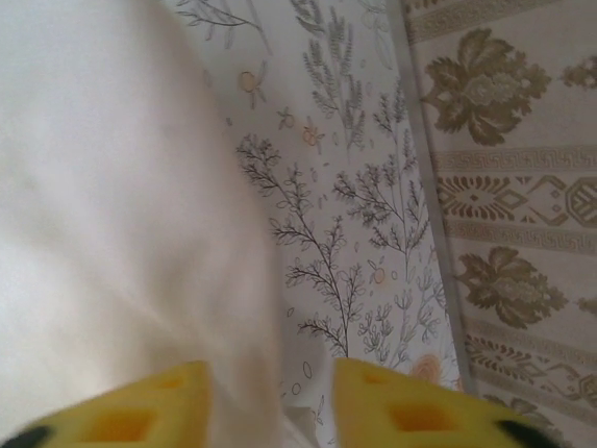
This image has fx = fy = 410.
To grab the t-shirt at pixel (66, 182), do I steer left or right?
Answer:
left
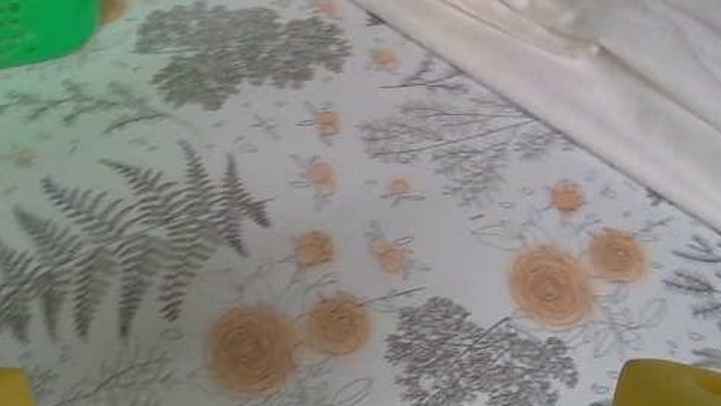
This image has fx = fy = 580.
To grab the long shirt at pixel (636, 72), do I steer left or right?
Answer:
right
